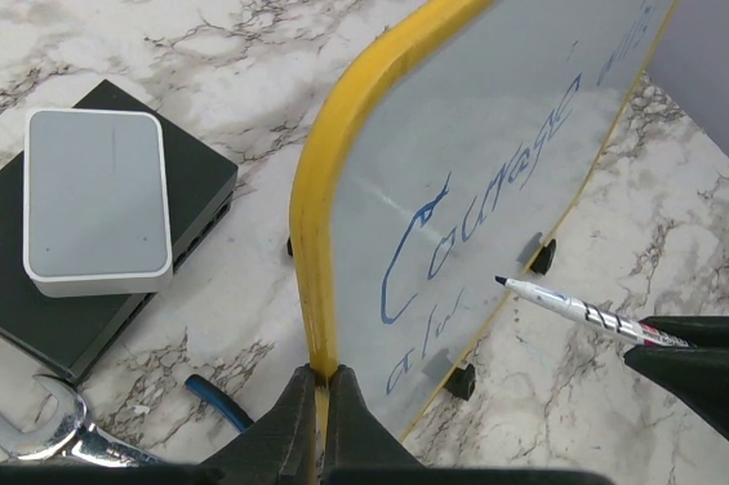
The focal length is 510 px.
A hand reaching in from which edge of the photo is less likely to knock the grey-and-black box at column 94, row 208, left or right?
Right
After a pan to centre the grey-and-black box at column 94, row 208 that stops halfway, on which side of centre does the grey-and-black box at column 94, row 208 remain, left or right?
Left
